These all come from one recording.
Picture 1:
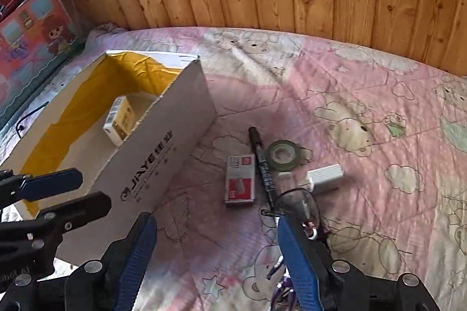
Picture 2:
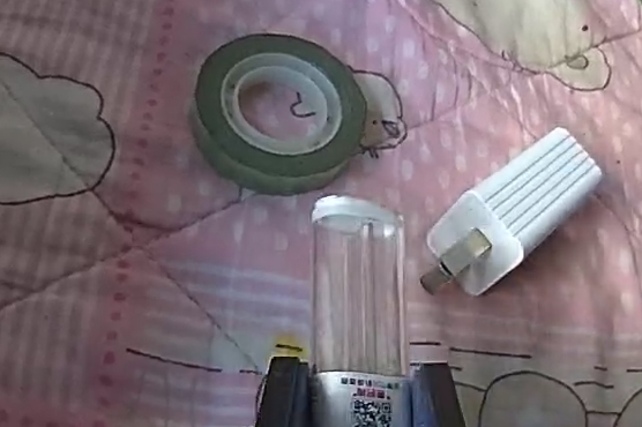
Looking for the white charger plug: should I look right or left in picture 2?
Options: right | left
right
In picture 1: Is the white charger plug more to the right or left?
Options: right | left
right
